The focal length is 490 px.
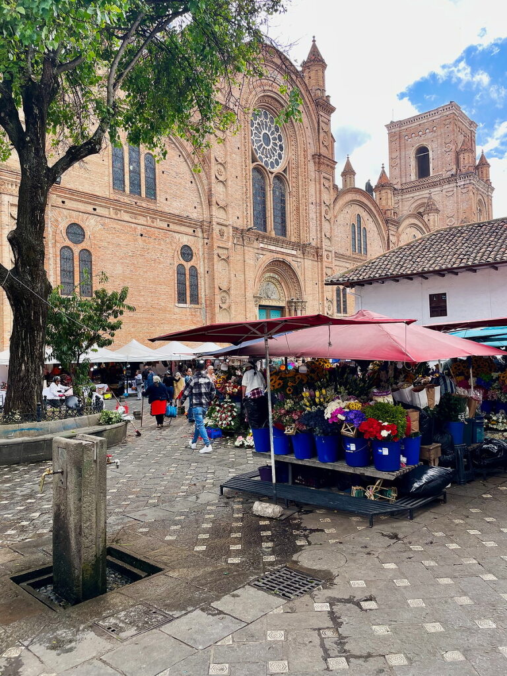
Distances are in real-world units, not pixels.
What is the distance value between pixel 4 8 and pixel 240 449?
29.1ft

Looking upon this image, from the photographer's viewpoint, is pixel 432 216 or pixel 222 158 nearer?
pixel 222 158

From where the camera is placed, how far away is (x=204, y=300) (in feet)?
91.3

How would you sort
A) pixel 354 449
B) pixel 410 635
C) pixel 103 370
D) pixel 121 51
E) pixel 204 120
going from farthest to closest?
1. pixel 103 370
2. pixel 204 120
3. pixel 121 51
4. pixel 354 449
5. pixel 410 635

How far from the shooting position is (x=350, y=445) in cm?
616

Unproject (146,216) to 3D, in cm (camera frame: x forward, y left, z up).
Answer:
(2527, 554, 630)

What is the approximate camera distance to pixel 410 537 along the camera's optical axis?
5359mm

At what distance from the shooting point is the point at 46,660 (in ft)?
10.9

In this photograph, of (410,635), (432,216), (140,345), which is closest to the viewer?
(410,635)

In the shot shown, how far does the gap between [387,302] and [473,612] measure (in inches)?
698

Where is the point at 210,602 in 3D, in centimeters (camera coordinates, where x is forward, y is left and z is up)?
(403, 36, -219)

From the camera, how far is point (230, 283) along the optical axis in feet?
94.7

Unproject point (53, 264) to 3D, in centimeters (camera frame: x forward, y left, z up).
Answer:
(2123, 873, 322)

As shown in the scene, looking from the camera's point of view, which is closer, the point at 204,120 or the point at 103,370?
the point at 204,120

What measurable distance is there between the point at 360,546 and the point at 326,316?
2510mm

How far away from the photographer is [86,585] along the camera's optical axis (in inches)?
165

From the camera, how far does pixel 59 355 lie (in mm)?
13977

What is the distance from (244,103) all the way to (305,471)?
28517 mm

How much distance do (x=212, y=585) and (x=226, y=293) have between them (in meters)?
24.8

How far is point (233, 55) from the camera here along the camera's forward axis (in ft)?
39.3

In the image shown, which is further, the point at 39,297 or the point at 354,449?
the point at 39,297

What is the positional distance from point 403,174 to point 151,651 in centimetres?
6122

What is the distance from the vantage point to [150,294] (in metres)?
25.0
